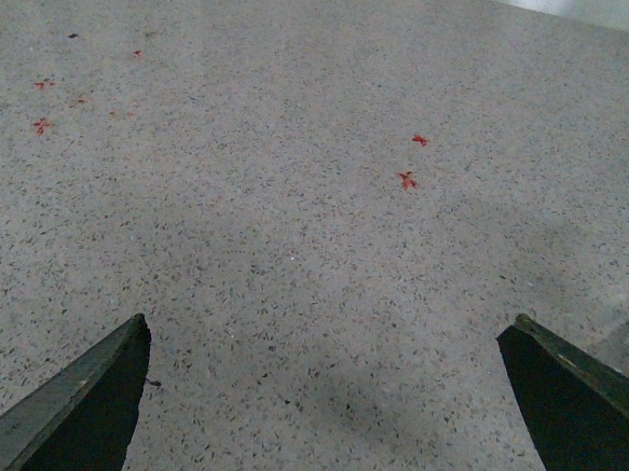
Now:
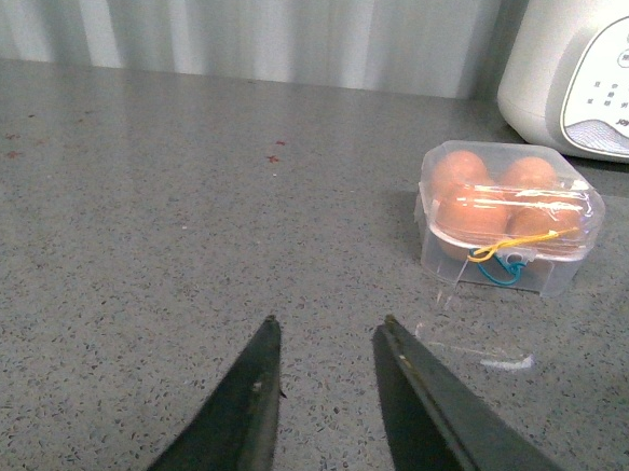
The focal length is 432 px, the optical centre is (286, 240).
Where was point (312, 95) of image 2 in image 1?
[461, 22]
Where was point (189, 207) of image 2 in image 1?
[280, 291]
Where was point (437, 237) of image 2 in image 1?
out of view
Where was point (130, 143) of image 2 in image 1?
[201, 116]
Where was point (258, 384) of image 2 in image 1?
on the gripper
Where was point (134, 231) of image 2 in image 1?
[196, 345]
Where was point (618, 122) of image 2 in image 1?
out of view
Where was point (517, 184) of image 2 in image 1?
out of view
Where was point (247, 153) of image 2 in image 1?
[369, 159]
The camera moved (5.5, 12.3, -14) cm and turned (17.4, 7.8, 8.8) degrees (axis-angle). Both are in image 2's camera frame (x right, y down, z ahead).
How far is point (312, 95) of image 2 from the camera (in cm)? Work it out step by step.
Match in image 1: (461, 22)
Lens distortion: small
Without the rotation = (461, 22) rotated by (-17.4, -7.8, -8.8) degrees = (361, 157)
Shift in y = 157 - 95 = 62 px
Pixels from centre = 157 - 240 = -83 px
Depth = (focal length * move down - pixels from centre * move ahead) / shift = (432 * 12.3 - (-83) * (-14)) / 62 = (5313.6 - 1162) / 62 = 4151.6 / 62 = 67.0 cm
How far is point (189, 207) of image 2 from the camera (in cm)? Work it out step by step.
Match in image 1: (280, 291)
Lens distortion: small
Without the rotation = (280, 291) rotated by (-17.4, -7.8, -8.8) degrees = (237, 440)
Shift in y = 440 - 207 = 233 px
Pixels from centre = 440 - 240 = 200 px
Depth = (focal length * move down - pixels from centre * move ahead) / shift = (432 * 12.3 - 200 * (-14)) / 233 = (5313.6 - (-2800)) / 233 = 8113.6 / 233 = 34.8 cm
